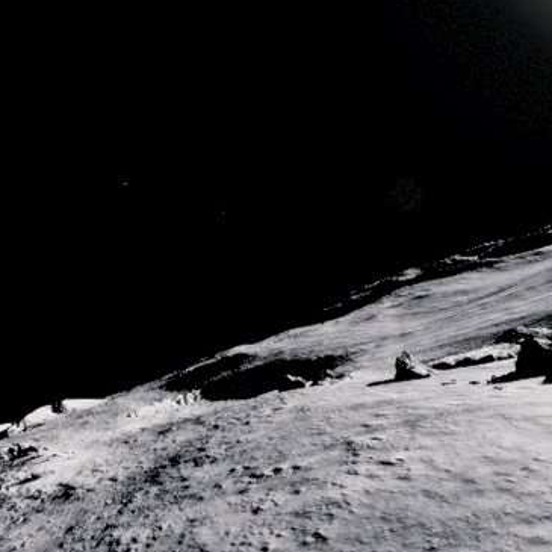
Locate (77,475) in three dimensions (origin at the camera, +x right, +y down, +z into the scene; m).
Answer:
(-15.68, 16.47, 41.25)

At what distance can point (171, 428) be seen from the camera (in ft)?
170

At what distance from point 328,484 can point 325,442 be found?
246 inches

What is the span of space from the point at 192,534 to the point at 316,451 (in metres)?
6.89

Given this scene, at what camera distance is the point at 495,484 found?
1255 cm

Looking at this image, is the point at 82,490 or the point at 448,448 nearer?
the point at 448,448

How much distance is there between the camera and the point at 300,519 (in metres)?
14.8

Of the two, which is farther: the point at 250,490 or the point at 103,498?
the point at 103,498

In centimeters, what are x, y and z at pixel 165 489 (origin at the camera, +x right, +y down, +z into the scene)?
(-559, 1139, 2614)

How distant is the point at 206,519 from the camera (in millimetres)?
18307

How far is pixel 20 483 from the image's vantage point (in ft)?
140

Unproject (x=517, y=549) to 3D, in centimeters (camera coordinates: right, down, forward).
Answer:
(497, 566, 921)

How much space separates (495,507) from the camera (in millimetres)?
11267

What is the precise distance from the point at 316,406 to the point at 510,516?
24069mm

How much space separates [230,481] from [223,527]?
5738mm

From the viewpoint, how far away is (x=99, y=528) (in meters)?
23.3

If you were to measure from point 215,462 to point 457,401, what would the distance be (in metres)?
14.0

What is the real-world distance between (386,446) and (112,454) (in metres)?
35.5

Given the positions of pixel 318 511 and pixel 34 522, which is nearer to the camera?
pixel 318 511

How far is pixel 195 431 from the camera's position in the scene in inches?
1698

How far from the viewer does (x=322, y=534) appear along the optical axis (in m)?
13.1

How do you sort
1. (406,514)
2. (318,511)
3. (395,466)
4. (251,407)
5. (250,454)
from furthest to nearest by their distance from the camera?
(251,407) > (250,454) > (395,466) > (318,511) > (406,514)

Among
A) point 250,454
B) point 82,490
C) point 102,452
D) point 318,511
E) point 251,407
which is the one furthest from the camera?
point 102,452
